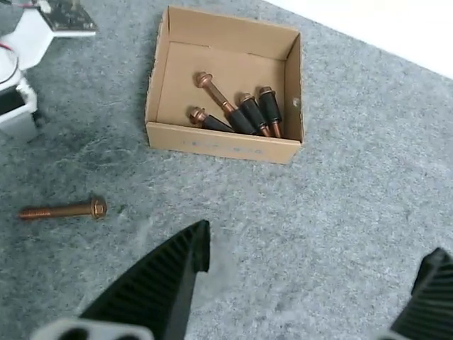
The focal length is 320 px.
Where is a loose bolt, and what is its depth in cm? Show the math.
Position in the image: (63, 210)
Opposite edges: (22, 208), (106, 206)
Size in the image = √((106 − 22)² + (208 − 206)²) = 84 px
Physical size ≈ 7.6 cm
Depth = focal length × physical size ÷ size in the image = 320 × 7.6 ÷ 84 = 29.0 cm
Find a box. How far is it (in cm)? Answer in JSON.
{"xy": [219, 145], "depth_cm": 32.1}
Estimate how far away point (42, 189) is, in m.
0.30
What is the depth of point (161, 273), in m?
0.10
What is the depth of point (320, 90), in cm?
40.4
